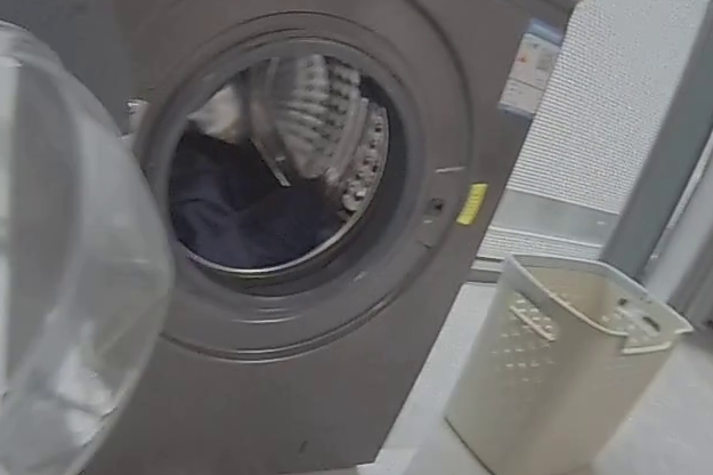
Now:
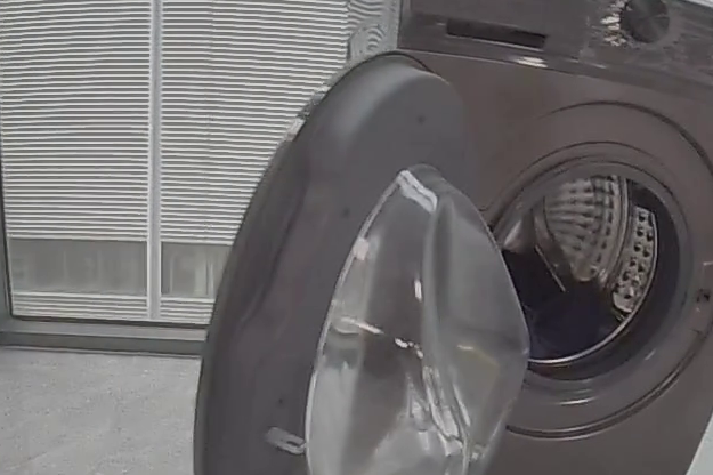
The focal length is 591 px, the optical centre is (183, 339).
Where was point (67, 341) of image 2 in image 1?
out of view
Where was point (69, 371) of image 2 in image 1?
out of view
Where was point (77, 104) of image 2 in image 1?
out of view
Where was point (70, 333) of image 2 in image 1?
out of view
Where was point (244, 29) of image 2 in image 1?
out of view
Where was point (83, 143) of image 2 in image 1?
out of view
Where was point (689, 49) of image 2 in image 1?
out of view
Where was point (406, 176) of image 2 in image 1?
out of view
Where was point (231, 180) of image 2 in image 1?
out of view
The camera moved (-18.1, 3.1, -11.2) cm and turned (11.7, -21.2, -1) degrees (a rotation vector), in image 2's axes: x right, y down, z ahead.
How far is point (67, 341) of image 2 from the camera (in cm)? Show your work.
Match in image 1: out of view, so can't triangulate
Depth by eye ≈ 151.7 cm
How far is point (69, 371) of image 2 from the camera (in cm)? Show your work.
Match in image 1: out of view, so can't triangulate
Depth by eye ≈ 141.9 cm
